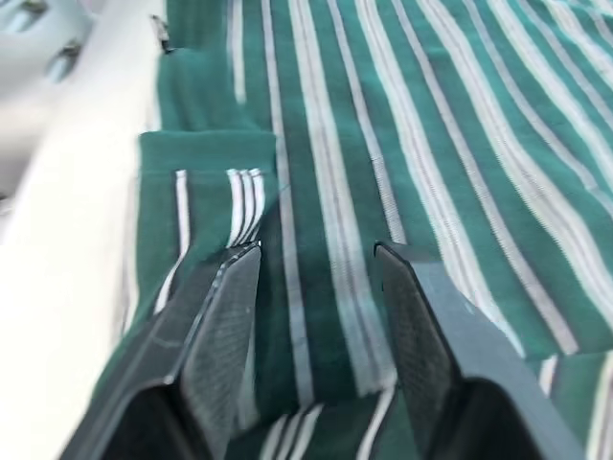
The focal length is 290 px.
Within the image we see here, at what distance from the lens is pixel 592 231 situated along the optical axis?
10.8 cm

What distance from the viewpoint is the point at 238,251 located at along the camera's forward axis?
86 millimetres

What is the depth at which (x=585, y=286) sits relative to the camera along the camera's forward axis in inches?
3.97

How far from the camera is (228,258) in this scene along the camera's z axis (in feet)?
0.26

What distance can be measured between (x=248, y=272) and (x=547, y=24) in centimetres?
22.8

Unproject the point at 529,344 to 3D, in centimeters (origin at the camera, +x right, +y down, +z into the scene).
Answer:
(7.4, 3.4, 9.7)

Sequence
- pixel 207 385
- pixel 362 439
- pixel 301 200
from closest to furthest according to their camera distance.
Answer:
pixel 207 385 → pixel 362 439 → pixel 301 200

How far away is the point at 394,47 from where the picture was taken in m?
0.16

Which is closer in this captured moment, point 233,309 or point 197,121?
point 233,309

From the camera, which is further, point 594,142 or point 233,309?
point 594,142

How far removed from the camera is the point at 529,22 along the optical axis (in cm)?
16.9

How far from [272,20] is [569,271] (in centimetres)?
18.8

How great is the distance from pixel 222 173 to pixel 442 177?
0.09 m

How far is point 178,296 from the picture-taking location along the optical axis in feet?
0.21

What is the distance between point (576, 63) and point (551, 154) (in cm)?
7.5

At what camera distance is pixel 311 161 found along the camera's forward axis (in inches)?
4.93

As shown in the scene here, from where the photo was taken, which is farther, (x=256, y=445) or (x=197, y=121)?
(x=197, y=121)

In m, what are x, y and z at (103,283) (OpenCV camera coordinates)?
(-0.072, 0.014, 0.104)

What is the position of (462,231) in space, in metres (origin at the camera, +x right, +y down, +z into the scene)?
(0.060, -0.004, 0.113)

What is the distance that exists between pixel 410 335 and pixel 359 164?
80 mm

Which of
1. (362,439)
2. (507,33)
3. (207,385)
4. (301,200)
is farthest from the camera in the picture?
(507,33)

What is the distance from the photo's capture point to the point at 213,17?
0.16 meters

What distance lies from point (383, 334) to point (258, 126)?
0.334 ft
